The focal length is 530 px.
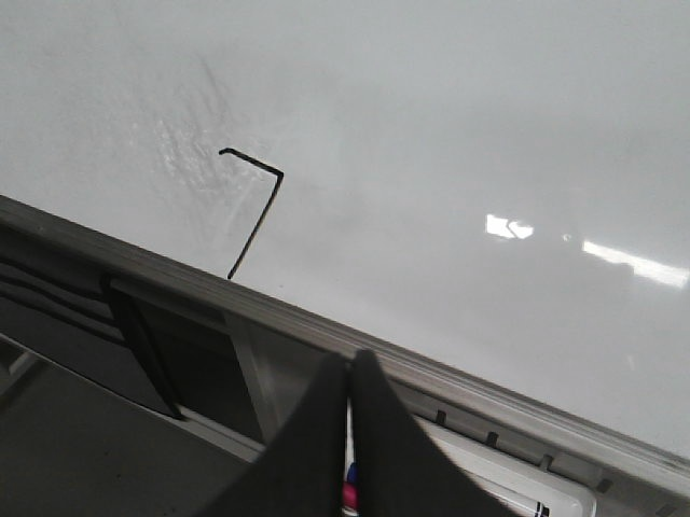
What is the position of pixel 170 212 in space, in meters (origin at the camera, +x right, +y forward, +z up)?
(-0.117, 0.349, 0.023)

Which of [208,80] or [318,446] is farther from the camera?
[208,80]

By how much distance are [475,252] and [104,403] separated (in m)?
1.174

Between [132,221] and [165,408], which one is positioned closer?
[132,221]

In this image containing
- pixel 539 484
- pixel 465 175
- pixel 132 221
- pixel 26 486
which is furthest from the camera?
pixel 26 486

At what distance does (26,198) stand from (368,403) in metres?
0.393

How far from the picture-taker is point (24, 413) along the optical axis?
1.203 m

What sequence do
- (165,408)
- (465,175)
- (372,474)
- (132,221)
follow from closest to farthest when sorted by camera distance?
(372,474)
(465,175)
(132,221)
(165,408)

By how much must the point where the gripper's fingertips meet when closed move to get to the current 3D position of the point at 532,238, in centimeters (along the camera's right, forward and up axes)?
(9.2, 15.2, 3.6)

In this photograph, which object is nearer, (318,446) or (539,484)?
(318,446)

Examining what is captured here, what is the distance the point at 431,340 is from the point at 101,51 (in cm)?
28.6

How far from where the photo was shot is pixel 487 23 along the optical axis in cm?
26.8

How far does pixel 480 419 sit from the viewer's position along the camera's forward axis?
0.926ft

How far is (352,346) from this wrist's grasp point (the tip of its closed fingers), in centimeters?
19.2

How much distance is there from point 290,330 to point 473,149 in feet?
0.491

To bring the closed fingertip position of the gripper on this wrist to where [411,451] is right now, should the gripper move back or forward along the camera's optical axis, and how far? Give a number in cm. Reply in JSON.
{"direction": "back", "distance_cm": 4.2}

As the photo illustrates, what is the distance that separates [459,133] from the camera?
27.8 cm

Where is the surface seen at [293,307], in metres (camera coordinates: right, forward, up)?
(-0.034, 0.322, -0.037)

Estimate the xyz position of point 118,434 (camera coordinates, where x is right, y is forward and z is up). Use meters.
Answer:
(-0.505, 1.162, -0.409)

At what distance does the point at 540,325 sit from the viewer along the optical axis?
0.271 metres

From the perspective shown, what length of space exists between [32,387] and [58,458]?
201 mm

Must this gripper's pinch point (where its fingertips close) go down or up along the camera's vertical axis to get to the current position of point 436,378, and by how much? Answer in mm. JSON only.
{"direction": "down", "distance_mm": 40}

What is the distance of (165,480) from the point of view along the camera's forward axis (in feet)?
3.570

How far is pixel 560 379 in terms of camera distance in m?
0.270

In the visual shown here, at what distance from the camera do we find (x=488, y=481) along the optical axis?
397 mm

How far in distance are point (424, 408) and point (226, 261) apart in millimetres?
195

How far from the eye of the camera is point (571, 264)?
26.4 centimetres
